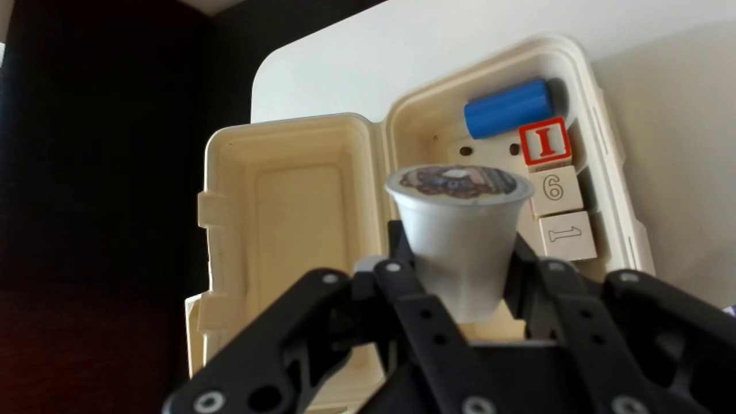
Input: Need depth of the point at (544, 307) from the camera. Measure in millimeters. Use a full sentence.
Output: The camera sees the point at (544, 307) at a depth of 116 millimetres.
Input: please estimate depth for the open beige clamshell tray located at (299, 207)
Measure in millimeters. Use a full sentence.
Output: Along the camera's viewing axis, the open beige clamshell tray located at (299, 207) is 372 millimetres out.
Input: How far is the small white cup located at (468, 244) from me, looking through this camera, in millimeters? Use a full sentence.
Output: The small white cup located at (468, 244) lies at roughly 132 millimetres from the camera.
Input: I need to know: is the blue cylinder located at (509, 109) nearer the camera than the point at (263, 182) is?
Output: Yes
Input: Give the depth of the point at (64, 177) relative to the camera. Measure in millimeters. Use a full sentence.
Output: The camera is separated from the point at (64, 177) by 788 millimetres.
